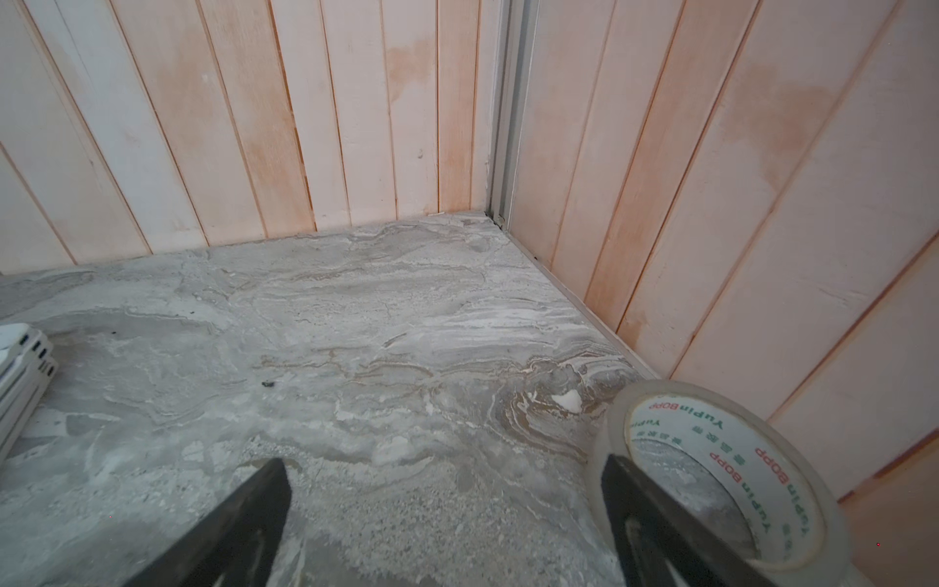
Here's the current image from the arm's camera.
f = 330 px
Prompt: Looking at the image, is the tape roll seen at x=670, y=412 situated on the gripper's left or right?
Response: Right.

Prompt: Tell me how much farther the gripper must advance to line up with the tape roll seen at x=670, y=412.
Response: 9.3 cm.

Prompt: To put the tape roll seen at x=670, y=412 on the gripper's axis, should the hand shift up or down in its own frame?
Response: Down.

